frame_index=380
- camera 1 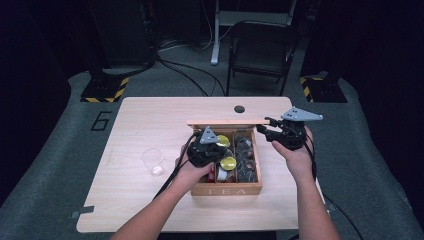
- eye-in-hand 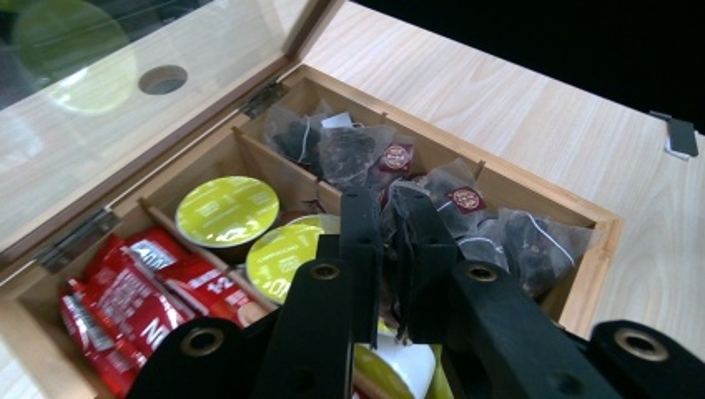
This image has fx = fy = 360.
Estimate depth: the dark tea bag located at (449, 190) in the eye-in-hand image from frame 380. 22.1 cm
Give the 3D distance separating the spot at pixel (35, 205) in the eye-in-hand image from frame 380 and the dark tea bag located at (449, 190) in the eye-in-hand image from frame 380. 21.4 cm
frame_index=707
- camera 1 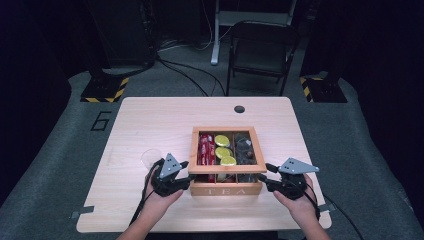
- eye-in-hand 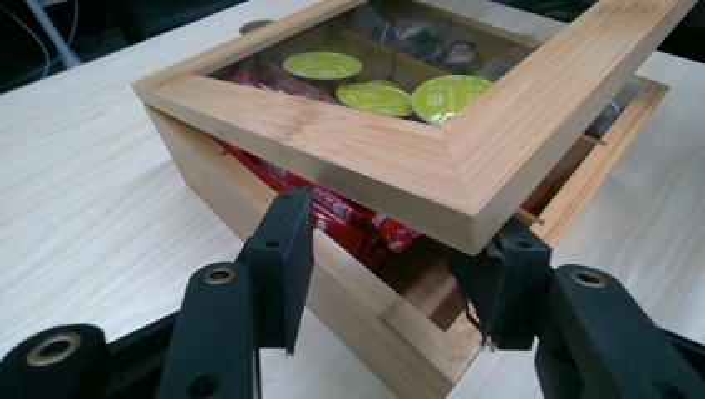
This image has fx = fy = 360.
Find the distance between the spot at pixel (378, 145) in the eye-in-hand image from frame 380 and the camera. 23.8 cm
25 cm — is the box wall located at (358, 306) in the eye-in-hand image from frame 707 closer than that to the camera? yes
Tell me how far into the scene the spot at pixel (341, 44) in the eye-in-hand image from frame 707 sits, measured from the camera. 28.1 cm
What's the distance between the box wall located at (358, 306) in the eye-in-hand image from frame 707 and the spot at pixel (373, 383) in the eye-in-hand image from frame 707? 6.9 cm
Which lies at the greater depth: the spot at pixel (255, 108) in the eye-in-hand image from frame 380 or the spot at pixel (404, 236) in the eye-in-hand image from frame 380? the spot at pixel (255, 108) in the eye-in-hand image from frame 380
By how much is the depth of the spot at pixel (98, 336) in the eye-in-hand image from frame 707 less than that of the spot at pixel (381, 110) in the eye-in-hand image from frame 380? 18.8 cm
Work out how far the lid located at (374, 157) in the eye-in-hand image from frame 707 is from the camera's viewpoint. 9.7 cm
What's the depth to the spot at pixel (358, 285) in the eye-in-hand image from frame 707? 13.9 cm
